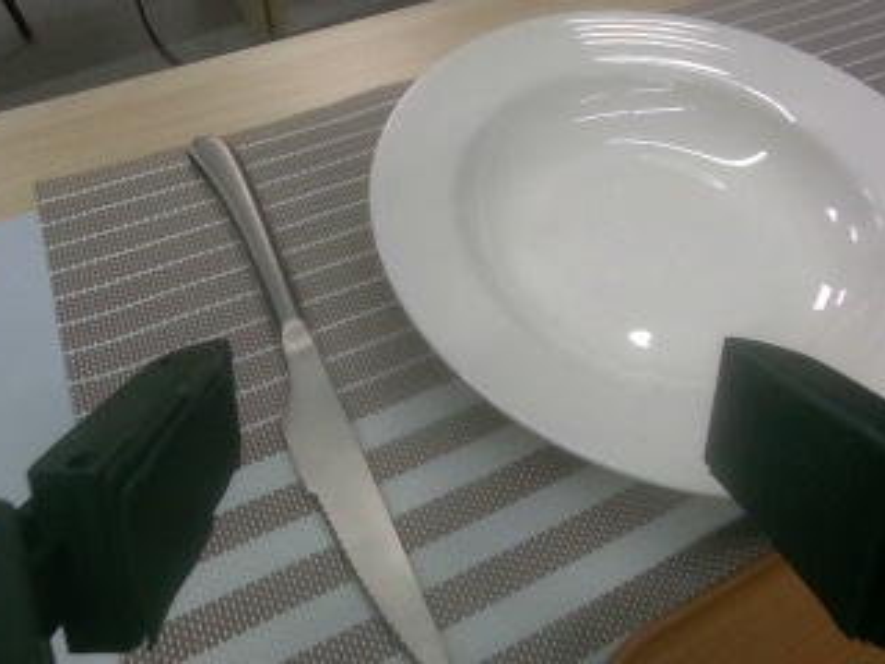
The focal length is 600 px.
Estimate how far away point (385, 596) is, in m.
0.17
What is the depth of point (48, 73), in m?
1.10
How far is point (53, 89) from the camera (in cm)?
107.3
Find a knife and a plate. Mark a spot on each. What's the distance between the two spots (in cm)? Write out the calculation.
Knife: pixel (313, 416), depth: about 19.3 cm
Plate: pixel (684, 208), depth: about 23.7 cm
Gap across the image: about 15.9 cm
Depth gap = 23.7 - 19.3 = 4.4 cm
Distance = sqrt(gap across the image^2 + depth gap^2) = sqrt(15.9^2 + 4.4^2) = 16.5 cm
